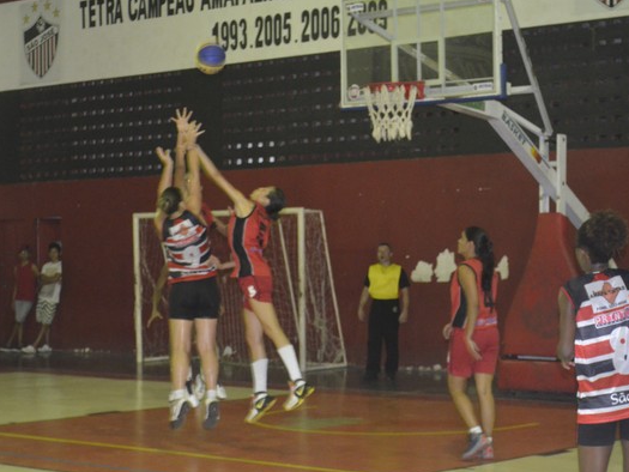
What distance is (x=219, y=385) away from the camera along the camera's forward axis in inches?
711

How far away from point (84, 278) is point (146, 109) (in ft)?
12.1

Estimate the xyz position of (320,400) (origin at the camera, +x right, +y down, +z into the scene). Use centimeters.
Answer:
(8, 209, 1647)

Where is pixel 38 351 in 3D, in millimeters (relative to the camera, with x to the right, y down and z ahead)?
(-5447, 2286, 25782)

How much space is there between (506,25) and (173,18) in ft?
23.4

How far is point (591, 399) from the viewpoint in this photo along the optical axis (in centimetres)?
645

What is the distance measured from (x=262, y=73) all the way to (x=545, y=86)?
5.67m

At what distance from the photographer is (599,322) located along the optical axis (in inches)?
256

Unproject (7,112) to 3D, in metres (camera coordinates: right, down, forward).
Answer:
(-6.34, -2.56, 27.04)

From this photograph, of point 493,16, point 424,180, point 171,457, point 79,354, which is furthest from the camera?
point 79,354

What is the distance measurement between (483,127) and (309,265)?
151 inches

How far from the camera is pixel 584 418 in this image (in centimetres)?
644

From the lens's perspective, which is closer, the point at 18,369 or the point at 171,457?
the point at 171,457

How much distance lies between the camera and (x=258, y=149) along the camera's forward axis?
75.7ft

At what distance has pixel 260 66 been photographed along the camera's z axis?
23.0m

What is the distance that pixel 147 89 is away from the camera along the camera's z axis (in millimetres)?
24597

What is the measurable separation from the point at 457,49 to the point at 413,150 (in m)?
5.05

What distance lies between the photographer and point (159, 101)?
2442 cm

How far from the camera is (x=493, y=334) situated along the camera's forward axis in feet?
36.7

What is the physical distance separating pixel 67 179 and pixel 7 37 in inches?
133

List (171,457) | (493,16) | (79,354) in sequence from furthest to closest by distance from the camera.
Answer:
(79,354) → (493,16) → (171,457)

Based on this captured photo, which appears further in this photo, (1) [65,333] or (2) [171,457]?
(1) [65,333]

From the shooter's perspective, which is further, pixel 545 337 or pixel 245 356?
pixel 245 356
